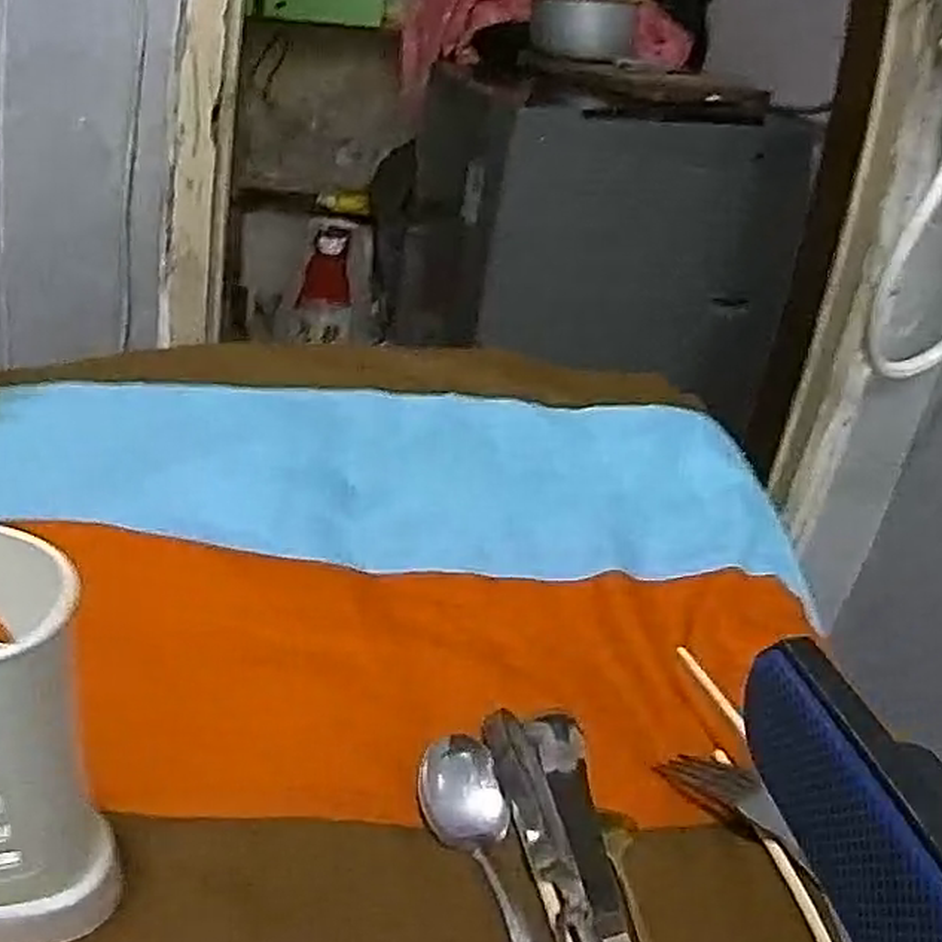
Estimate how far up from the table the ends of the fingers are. 184 millimetres
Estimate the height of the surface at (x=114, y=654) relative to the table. 0 millimetres
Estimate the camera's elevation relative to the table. 273 millimetres
